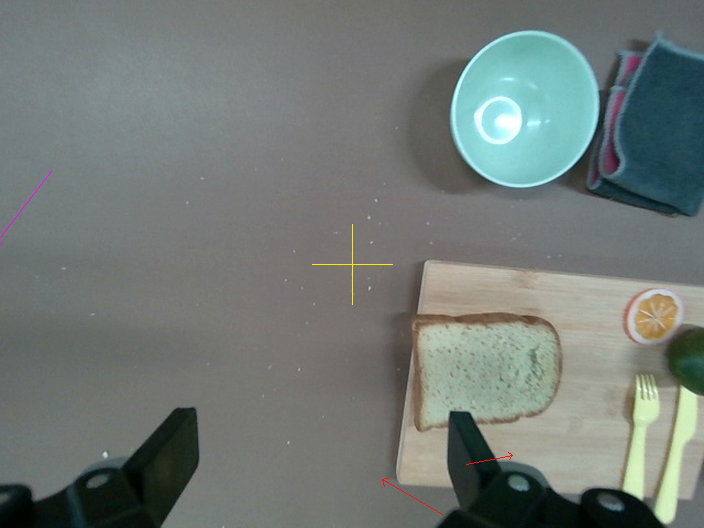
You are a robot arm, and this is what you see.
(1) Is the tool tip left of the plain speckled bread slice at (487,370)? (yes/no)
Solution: Yes.
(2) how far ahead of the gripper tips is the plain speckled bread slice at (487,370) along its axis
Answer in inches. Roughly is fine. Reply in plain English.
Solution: That'd be 9 inches.
